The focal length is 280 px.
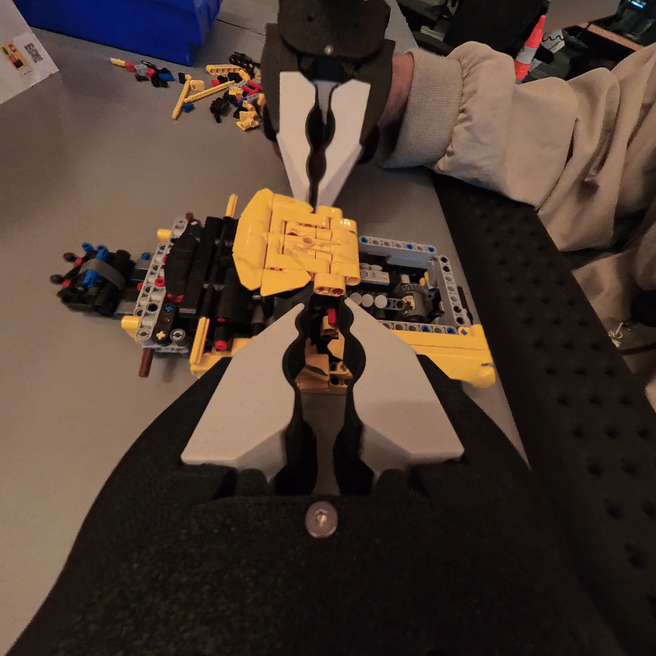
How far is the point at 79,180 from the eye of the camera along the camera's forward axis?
21.7cm

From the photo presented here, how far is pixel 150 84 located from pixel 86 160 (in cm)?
15.5

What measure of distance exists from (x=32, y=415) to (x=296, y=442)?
0.15 meters

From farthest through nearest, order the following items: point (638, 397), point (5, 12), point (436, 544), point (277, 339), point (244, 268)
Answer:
1. point (5, 12)
2. point (638, 397)
3. point (244, 268)
4. point (277, 339)
5. point (436, 544)

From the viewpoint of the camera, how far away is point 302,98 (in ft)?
0.62

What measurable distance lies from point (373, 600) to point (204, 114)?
16.00 inches

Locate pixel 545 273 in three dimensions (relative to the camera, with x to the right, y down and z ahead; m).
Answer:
(0.198, -0.050, 0.252)

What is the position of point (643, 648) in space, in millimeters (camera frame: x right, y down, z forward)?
(148, 151, 129)

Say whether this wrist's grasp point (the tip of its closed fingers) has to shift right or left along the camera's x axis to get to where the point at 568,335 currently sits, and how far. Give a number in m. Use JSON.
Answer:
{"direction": "right", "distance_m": 0.191}

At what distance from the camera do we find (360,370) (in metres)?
0.10

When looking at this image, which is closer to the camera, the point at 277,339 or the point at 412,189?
the point at 277,339

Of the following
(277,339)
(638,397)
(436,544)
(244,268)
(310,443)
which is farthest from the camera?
(638,397)

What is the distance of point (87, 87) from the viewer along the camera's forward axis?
0.919 feet

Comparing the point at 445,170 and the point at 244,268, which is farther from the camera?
the point at 445,170

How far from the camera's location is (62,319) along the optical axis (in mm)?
162

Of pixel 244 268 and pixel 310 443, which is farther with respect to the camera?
pixel 310 443

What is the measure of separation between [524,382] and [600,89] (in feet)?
1.02

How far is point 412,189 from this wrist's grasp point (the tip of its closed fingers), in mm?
248

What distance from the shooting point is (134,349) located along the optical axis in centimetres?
16.3

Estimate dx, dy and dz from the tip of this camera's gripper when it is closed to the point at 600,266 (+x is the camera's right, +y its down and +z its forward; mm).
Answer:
(293, -52, 144)

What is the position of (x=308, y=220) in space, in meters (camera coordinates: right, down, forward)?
(-0.011, -0.059, 0.151)

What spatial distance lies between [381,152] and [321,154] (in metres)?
0.14

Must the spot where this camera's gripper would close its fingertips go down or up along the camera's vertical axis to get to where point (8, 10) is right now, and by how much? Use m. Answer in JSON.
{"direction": "up", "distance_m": 0.257}

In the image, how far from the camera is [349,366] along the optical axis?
10.9cm

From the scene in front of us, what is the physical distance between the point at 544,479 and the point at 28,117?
0.49 m

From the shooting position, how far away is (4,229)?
0.598ft

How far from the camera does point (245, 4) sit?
0.52m
